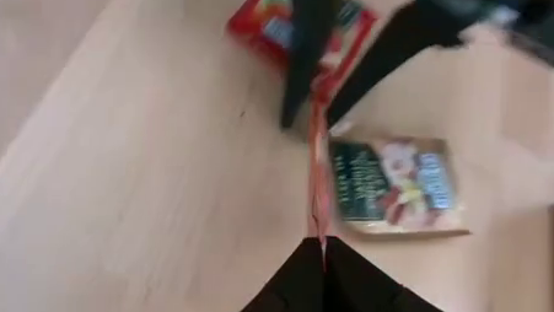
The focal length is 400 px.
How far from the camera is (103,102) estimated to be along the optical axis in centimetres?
16.8

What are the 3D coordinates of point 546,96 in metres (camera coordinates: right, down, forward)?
(0.203, -0.045, 0.297)

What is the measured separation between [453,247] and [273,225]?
0.107 m

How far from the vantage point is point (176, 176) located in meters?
0.169

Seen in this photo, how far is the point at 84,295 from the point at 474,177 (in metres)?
0.217

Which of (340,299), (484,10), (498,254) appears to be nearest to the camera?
(340,299)

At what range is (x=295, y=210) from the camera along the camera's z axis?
18.5 centimetres

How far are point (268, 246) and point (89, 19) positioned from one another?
0.414ft

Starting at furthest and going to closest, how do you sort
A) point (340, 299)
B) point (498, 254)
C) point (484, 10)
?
point (498, 254)
point (484, 10)
point (340, 299)

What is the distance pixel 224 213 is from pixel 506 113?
214mm

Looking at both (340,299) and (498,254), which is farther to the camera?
(498,254)

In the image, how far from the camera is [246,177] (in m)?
0.181

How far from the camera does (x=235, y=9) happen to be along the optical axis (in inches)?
8.31

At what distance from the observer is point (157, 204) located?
0.162 metres

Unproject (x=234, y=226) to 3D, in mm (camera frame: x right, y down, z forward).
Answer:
(-19, 31, 171)

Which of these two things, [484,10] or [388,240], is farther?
[388,240]

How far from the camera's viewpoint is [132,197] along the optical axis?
0.159 metres

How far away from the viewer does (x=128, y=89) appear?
17.4 cm

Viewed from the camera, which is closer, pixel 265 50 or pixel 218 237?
pixel 218 237

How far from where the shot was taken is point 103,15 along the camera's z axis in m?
0.182

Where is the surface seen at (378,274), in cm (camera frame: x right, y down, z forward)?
(2.0, 2.3, 7.6)

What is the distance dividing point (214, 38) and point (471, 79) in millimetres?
176

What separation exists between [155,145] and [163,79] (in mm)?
32
